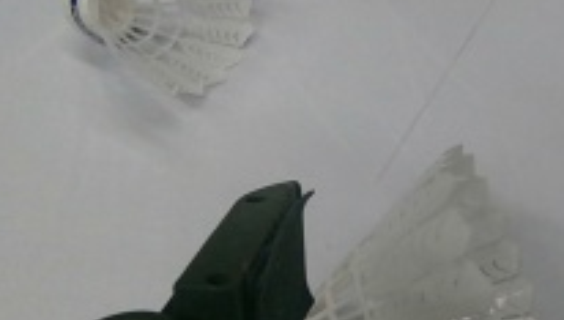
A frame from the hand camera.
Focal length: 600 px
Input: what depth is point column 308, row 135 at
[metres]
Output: 0.22 metres or so.
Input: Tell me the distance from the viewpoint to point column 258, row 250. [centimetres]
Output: It's about 8 centimetres away.
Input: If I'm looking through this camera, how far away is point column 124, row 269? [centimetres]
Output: It's roughly 21 centimetres from the lens.
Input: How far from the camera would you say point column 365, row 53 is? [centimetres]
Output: Maybe 24 centimetres.
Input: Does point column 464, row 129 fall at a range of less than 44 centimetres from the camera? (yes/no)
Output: yes
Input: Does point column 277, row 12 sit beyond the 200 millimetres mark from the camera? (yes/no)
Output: yes
